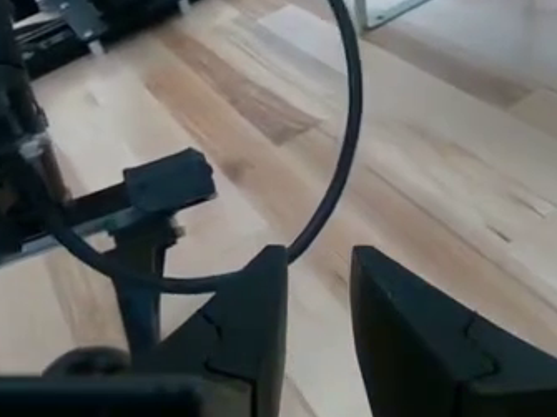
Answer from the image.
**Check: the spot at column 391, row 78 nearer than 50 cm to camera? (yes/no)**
yes

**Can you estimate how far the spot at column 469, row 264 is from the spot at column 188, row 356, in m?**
roughly 0.251 m

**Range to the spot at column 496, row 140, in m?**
roughly 0.346 m

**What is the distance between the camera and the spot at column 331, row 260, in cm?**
roughly 31.0 cm

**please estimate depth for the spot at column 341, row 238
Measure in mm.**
roughly 319 mm

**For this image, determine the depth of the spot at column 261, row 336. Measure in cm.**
roughly 6.9 cm

